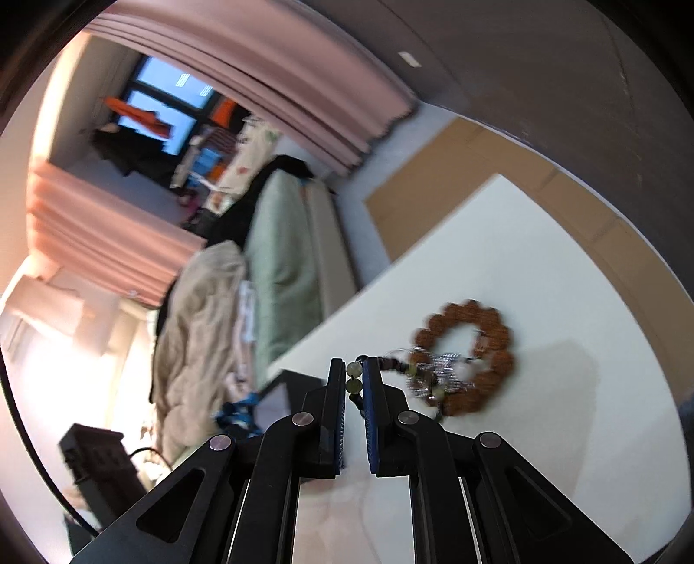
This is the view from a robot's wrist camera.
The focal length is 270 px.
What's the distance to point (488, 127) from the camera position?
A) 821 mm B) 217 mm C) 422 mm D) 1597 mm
A) 821 mm
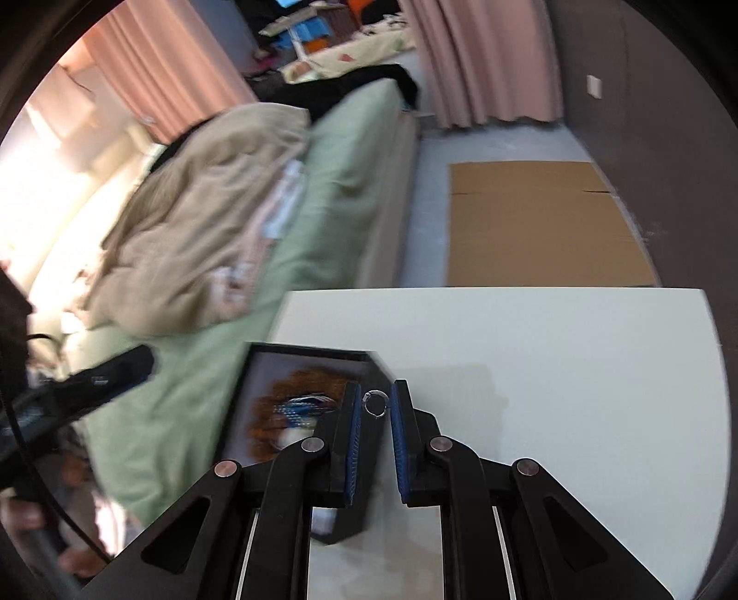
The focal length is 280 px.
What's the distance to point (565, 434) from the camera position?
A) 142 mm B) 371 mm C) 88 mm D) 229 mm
A) 142 mm
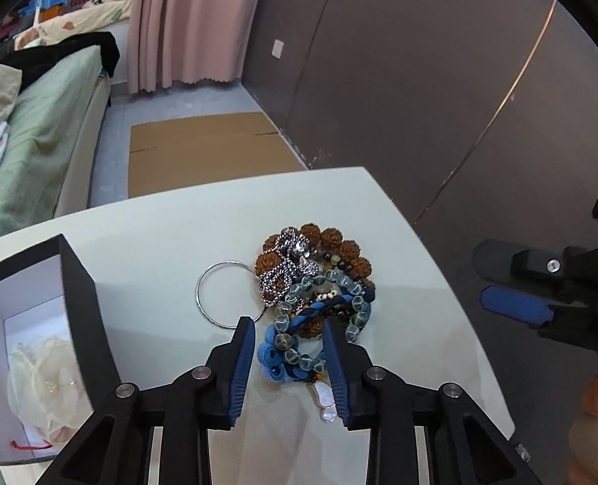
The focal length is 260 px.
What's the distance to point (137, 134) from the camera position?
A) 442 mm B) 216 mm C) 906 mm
C) 906 mm
